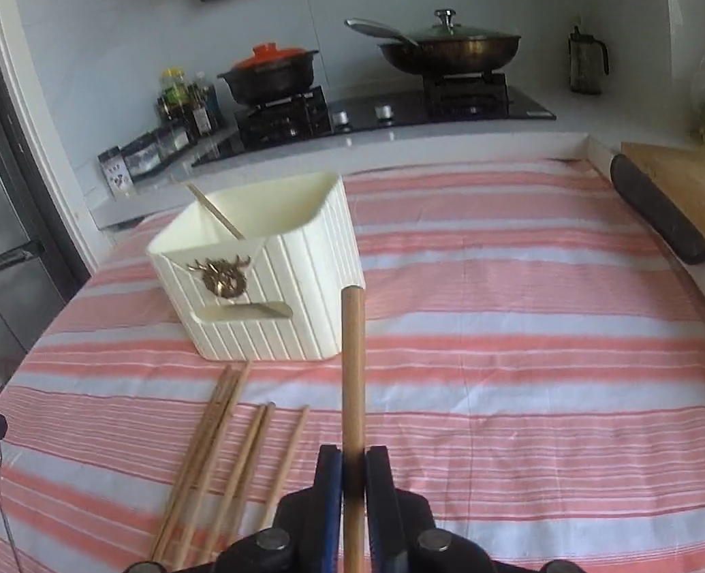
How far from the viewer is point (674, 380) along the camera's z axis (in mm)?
257

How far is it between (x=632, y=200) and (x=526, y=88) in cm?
70.4

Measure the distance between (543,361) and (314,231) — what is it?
205 mm

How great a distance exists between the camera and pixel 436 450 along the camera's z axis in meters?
0.264

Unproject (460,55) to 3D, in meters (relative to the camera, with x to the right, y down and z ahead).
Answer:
(0.214, -0.474, 0.736)

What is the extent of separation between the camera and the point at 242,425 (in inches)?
12.32

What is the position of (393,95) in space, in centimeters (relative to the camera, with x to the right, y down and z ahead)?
(11.2, -53.3, 107.5)

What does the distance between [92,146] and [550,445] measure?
3.496 feet

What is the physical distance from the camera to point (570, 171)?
60.8 cm

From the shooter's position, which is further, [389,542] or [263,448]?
[263,448]

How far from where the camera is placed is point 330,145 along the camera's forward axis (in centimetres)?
73.6

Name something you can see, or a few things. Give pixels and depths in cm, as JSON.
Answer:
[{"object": "wooden chopstick", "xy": [353, 366], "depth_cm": 13.6}]

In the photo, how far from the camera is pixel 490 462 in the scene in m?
0.248

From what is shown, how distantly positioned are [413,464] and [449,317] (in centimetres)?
14.8

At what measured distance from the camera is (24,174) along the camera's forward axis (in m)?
0.698

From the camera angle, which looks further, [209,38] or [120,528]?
[209,38]

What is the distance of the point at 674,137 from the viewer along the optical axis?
57.6 cm

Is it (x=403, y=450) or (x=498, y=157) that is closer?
(x=403, y=450)
